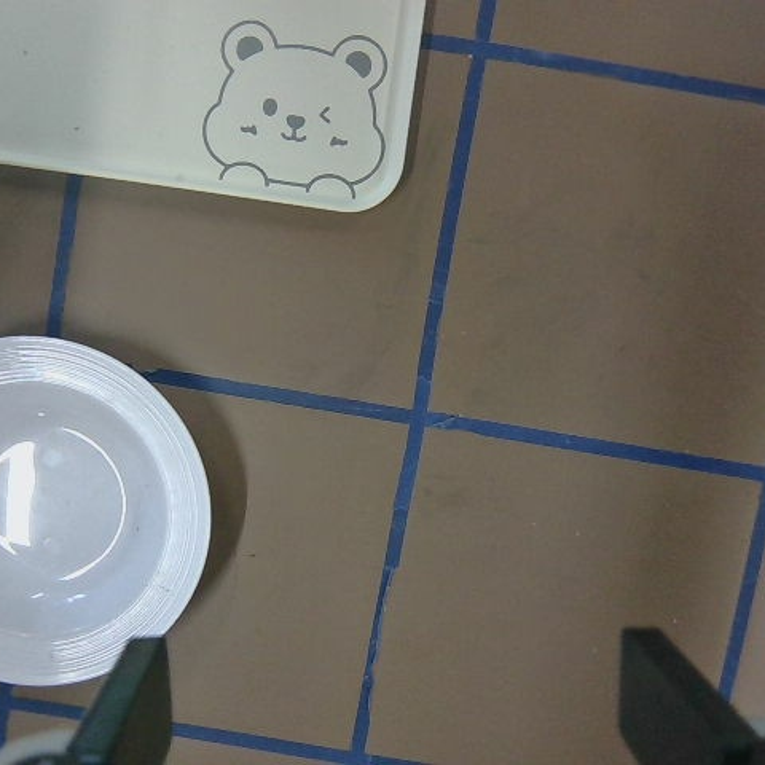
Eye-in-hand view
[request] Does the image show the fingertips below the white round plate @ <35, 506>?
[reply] Yes.
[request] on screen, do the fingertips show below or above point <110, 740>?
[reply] The fingertips appear above point <110, 740> in the photo.
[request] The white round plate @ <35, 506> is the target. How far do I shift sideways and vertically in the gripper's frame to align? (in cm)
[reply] Aligning the claw with the white round plate @ <35, 506> in the tool frame takes 21.2 cm to the left and 5.5 cm down.
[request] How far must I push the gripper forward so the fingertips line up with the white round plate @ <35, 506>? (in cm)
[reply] The approach-axis offset between the TCP and the white round plate @ <35, 506> is 32.8 cm.
